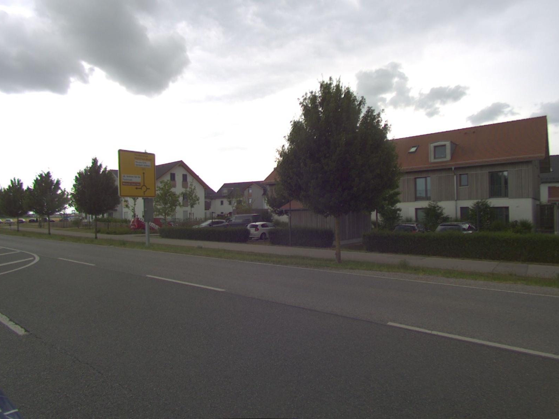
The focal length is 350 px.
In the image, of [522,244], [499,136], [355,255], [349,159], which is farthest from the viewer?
[499,136]

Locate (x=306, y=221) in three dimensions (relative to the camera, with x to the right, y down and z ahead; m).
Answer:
(1.82, 0.81, 24.35)

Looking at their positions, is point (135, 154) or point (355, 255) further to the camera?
point (135, 154)

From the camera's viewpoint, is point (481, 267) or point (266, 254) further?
point (266, 254)

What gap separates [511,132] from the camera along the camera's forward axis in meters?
32.1

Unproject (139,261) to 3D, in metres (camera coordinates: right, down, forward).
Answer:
(-4.70, 1.71, 11.43)

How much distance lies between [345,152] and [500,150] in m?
24.0

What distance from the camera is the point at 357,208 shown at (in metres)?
13.8

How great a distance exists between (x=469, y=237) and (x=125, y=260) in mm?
15031

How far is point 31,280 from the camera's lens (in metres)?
7.87

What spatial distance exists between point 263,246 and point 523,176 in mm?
21651

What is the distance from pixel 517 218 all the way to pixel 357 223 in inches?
552

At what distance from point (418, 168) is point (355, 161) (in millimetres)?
22492

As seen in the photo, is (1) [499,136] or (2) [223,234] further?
(1) [499,136]

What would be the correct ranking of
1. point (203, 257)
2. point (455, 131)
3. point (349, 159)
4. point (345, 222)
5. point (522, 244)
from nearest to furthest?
point (349, 159) → point (203, 257) → point (522, 244) → point (345, 222) → point (455, 131)

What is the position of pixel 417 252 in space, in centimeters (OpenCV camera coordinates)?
(704, 213, 1833)

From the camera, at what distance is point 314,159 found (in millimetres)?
13757

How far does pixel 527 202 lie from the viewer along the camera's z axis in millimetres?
28704

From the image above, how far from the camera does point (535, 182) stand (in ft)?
102

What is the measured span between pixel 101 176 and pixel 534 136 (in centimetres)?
3645

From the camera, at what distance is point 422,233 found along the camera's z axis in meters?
18.3

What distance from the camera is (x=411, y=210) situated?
112ft

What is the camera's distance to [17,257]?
1297cm
